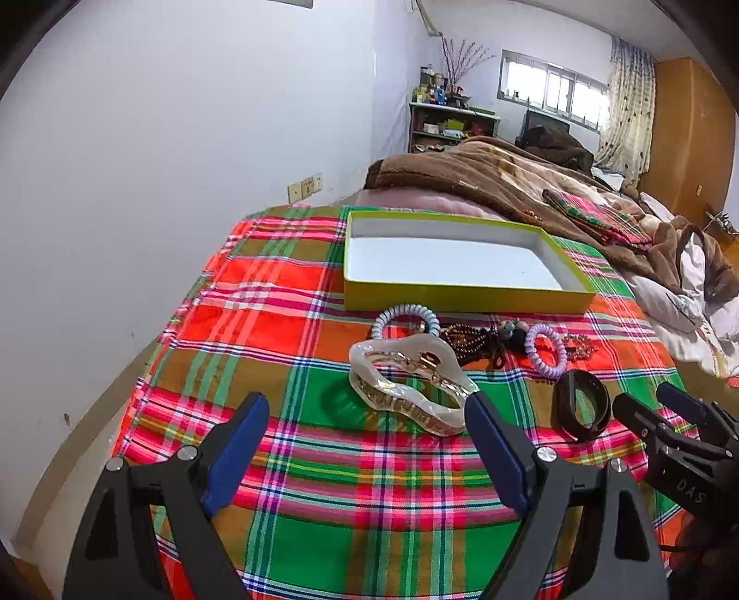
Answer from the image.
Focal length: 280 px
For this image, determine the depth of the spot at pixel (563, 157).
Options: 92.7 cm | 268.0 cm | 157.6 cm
157.6 cm
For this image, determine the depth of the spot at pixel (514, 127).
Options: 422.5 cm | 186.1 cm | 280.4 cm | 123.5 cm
186.1 cm
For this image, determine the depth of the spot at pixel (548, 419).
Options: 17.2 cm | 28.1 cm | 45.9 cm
17.2 cm
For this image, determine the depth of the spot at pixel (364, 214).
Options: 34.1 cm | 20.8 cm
34.1 cm
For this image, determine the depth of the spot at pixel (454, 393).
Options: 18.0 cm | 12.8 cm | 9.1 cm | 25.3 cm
18.0 cm
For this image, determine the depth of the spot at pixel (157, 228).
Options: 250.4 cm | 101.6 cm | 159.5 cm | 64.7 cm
64.7 cm
